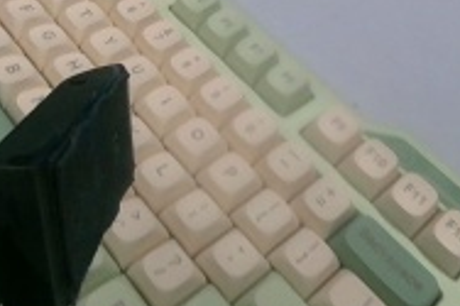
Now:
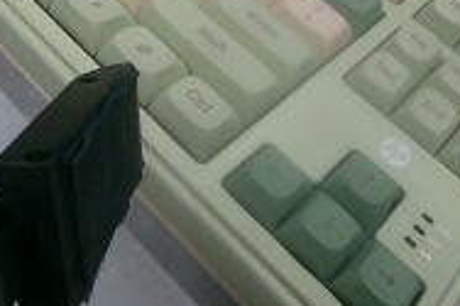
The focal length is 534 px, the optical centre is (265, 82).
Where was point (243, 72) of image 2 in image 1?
out of view
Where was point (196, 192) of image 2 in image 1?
out of view
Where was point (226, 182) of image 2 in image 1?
out of view
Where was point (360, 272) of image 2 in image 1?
out of view
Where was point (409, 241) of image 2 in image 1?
out of view
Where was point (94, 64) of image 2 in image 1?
out of view
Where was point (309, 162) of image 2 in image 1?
out of view
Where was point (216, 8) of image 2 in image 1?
out of view
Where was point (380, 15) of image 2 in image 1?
[436, 301]
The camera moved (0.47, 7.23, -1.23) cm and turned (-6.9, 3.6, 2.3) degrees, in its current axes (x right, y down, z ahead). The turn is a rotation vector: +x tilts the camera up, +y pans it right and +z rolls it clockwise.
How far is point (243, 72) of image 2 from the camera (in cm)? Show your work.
In image 1: out of view, so can't triangulate
Estimated depth ~ 15.9 cm
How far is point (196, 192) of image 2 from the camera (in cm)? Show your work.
In image 1: out of view, so can't triangulate
Estimated depth ~ 14.0 cm
